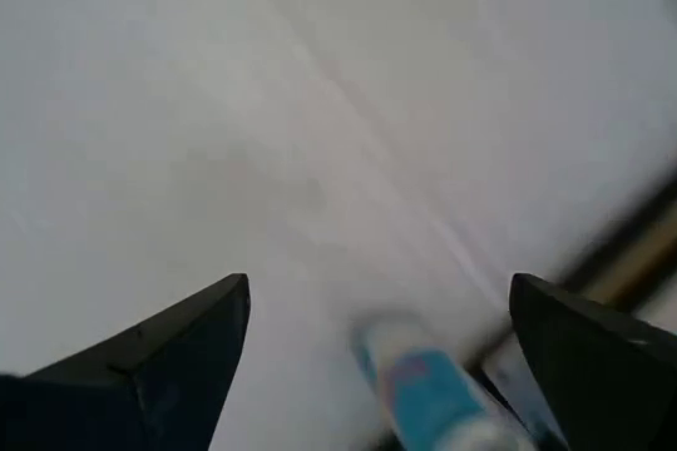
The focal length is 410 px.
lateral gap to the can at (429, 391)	Right 3.4 cm.
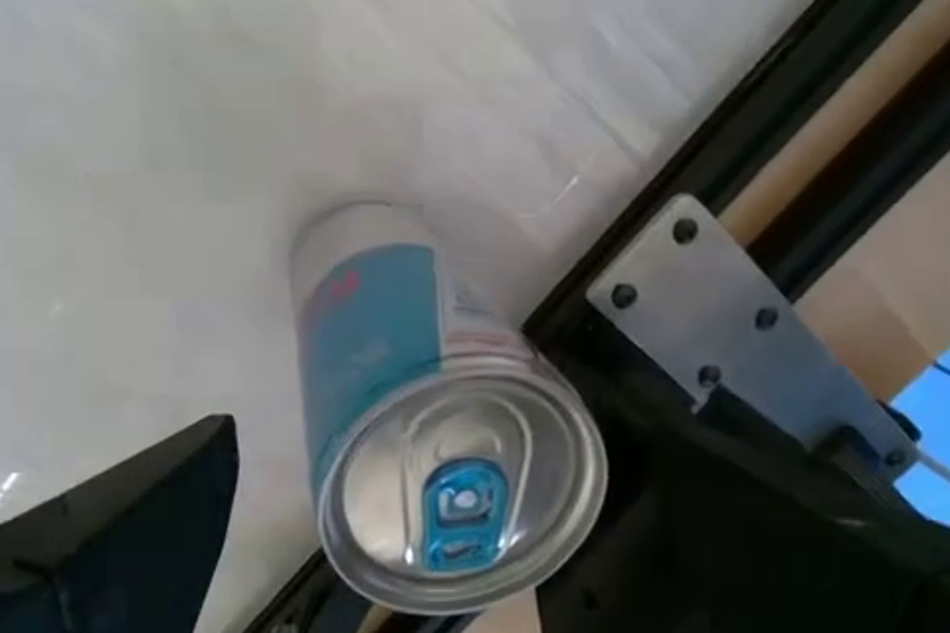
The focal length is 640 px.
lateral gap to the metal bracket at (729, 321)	Right 11.6 cm.
